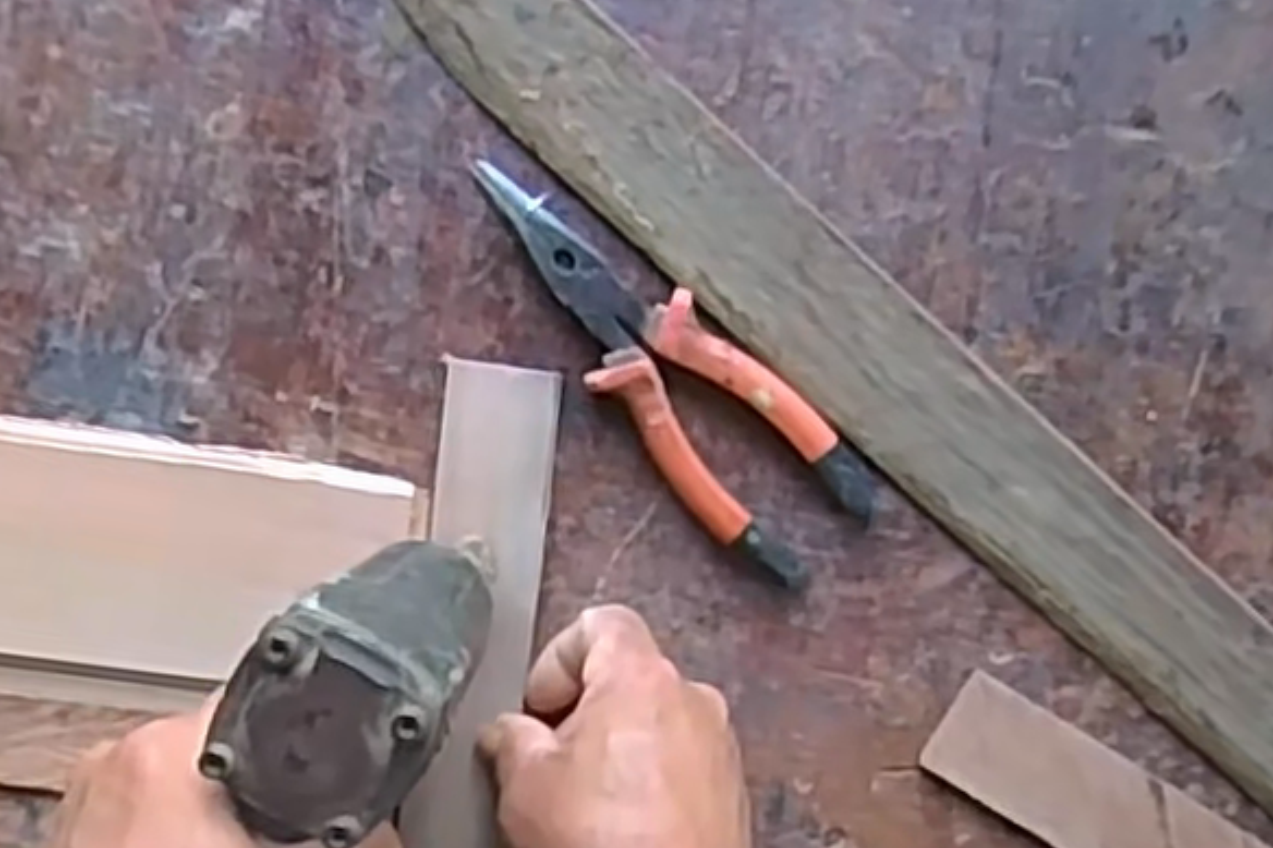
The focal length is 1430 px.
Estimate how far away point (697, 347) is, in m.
0.516
